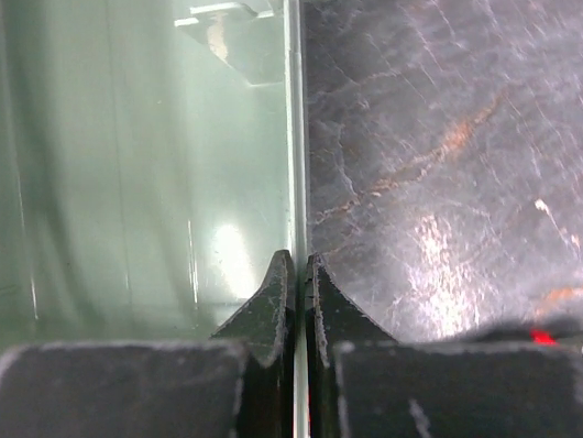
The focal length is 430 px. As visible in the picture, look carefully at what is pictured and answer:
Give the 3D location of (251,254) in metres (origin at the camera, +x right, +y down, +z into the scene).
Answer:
(-0.023, 0.020, 0.249)

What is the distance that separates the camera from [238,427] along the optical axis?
35 mm

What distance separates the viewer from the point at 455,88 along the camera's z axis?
8.73 inches

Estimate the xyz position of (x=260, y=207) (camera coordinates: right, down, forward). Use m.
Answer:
(-0.017, -0.007, 0.244)

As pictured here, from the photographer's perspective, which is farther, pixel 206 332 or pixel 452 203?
pixel 206 332

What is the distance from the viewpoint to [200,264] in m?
0.256

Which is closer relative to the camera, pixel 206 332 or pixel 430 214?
pixel 430 214

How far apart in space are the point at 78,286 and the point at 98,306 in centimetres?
1.8

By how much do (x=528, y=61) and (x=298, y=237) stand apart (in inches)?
6.50

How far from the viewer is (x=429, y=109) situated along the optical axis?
22.6cm

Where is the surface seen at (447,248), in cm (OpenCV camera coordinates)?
(8.5, 1.6, 23.2)

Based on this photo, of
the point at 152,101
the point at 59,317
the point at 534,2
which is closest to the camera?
the point at 534,2

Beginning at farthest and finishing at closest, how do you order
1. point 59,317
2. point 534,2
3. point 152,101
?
point 59,317 → point 152,101 → point 534,2

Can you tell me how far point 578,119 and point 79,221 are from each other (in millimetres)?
286

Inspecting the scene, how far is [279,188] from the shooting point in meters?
0.240

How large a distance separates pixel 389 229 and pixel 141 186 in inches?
5.77

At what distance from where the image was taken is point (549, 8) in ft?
0.685

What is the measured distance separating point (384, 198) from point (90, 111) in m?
0.179

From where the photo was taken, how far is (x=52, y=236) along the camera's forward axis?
0.895 feet

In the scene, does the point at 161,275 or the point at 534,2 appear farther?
the point at 161,275

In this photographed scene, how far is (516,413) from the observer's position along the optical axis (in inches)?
1.22

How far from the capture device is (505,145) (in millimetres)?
220

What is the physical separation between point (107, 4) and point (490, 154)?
22.9cm
